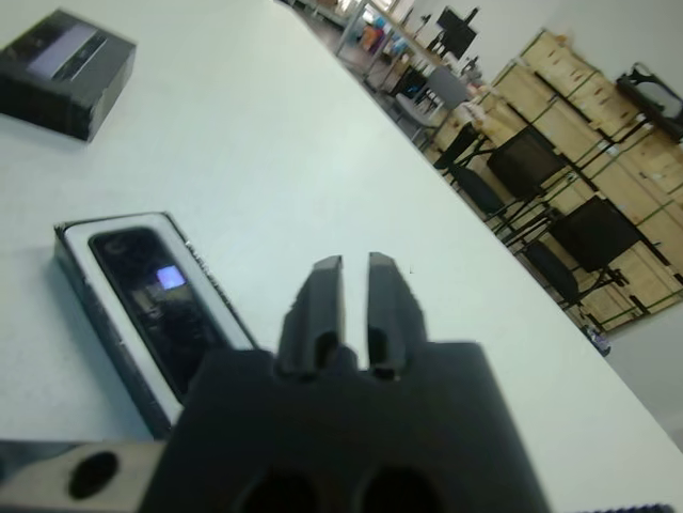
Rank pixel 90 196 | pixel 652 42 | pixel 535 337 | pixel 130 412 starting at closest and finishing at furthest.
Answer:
pixel 130 412, pixel 90 196, pixel 535 337, pixel 652 42

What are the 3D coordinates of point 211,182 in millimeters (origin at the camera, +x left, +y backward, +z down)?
(102, -230, -67)

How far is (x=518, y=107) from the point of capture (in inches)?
107.59

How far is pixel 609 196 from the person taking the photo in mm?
2391

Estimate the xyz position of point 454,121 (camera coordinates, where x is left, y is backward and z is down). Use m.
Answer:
(-0.868, -2.704, -1.306)

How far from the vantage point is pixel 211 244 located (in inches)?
7.67

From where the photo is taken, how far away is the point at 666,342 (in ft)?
7.116

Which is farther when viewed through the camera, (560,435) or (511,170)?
(511,170)

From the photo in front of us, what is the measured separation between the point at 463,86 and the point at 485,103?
1.272 feet

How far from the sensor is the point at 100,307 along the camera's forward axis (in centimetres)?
12.0

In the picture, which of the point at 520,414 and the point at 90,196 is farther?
the point at 520,414

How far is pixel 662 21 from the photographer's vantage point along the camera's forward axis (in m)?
2.269

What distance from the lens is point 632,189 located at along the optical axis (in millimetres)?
2314

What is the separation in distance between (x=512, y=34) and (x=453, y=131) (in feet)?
5.102

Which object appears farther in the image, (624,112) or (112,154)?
(624,112)

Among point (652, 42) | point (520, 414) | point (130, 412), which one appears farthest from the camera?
point (652, 42)

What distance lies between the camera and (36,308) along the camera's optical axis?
0.406 ft

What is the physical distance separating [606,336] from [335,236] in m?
2.966

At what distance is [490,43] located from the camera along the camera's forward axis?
3368mm

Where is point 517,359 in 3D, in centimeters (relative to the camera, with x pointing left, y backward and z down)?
(-18.1, -34.8, 9.4)

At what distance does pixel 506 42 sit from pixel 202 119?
414.3 cm

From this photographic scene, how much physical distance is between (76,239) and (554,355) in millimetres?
491

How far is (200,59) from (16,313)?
0.328m
